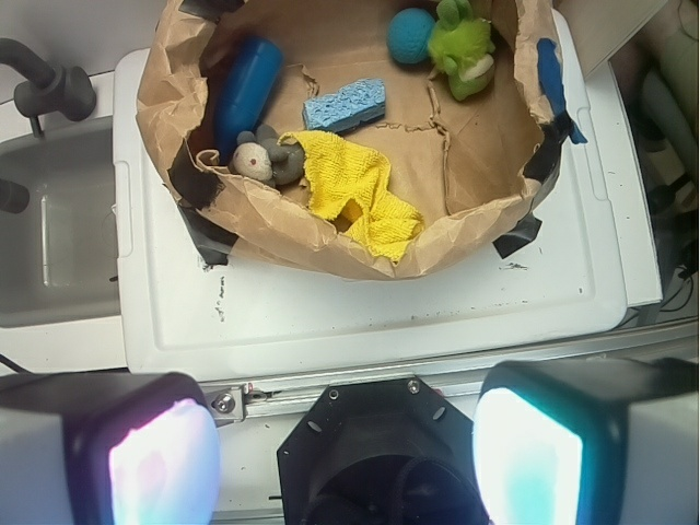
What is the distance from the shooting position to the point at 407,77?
0.293m

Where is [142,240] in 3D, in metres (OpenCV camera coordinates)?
(-0.157, -0.023, 0.293)

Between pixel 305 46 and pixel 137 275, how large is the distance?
0.234 m

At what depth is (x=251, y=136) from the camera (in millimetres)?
261

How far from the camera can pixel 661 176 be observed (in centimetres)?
84.3

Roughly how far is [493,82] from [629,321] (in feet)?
0.738

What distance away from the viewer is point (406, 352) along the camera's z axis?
280 millimetres

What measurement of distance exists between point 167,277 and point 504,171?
28.5 cm

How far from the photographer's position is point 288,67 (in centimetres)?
29.9

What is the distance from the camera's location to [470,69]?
258 millimetres

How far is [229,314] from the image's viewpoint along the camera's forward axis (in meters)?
0.288

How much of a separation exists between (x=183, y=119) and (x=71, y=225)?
0.286 m

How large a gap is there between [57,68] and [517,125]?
0.390m

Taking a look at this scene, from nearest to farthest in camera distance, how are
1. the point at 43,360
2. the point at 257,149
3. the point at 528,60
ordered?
the point at 528,60, the point at 257,149, the point at 43,360

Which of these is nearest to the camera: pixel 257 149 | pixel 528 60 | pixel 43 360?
pixel 528 60

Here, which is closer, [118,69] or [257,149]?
[257,149]

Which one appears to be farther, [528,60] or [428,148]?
[428,148]

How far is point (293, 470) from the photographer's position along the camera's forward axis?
26.3 cm

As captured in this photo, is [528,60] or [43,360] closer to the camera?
[528,60]

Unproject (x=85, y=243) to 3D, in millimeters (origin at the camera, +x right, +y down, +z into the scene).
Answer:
(-268, -27, 379)

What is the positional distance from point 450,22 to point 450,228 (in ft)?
0.564

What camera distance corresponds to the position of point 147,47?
314mm

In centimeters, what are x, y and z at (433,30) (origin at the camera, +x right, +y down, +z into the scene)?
(7.4, -17.5, 25.5)
